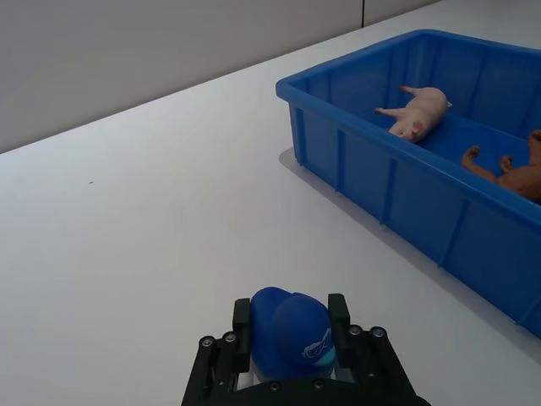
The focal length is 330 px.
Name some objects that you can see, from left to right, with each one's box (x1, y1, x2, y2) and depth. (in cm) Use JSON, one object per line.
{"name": "blue plastic bin", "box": [276, 30, 541, 337], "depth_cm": 16.1}
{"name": "pink toy pig", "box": [375, 86, 451, 142], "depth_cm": 28.3}

